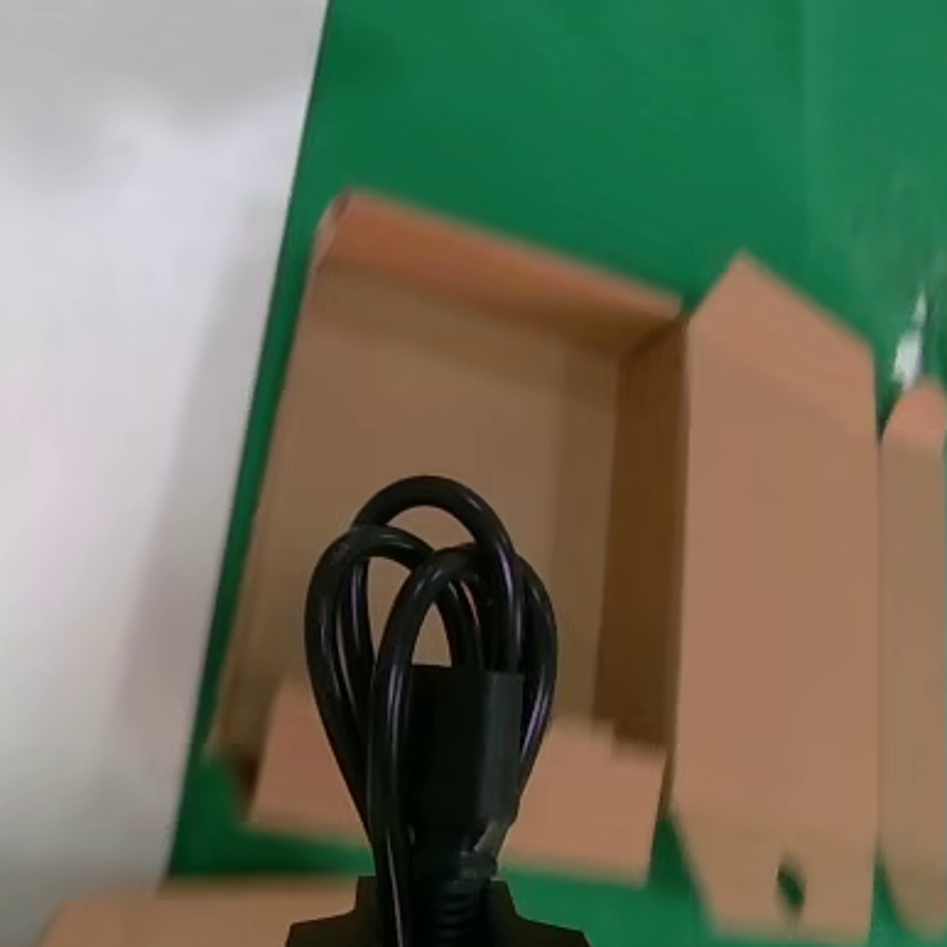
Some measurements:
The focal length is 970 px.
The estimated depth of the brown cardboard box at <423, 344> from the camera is 46.8 cm.
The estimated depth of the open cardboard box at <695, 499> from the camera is 44.2 cm.
